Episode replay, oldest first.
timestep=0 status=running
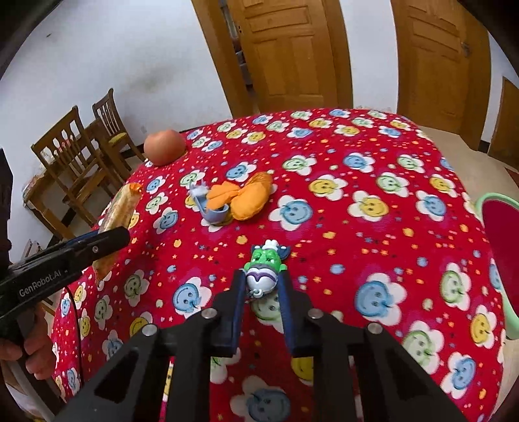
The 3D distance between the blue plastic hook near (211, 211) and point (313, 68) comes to 164.5 centimeters.
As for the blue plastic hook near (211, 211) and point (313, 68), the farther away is point (313, 68).
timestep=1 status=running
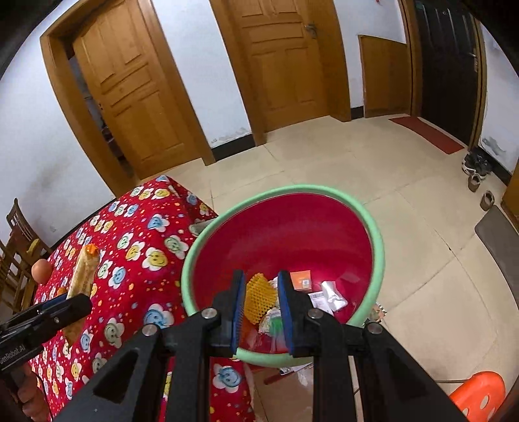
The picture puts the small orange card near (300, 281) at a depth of 39.6 centimeters.
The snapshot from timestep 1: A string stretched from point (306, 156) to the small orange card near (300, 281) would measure 111.2 centimeters.
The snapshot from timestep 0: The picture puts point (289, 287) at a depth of 10.0 centimeters.
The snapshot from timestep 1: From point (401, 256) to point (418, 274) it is 11.4 centimeters.
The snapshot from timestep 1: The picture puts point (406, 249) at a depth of 68.6 centimeters.
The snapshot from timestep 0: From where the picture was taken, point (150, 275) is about 17.1 centimeters away.
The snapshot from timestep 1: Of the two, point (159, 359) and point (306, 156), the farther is point (306, 156).
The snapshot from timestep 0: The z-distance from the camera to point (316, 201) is 18.2 centimeters.
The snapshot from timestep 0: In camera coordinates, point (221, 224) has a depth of 18.9 centimeters.
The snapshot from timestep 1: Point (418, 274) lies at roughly 59.8 centimeters from the camera.
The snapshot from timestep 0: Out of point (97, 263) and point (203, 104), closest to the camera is point (97, 263).
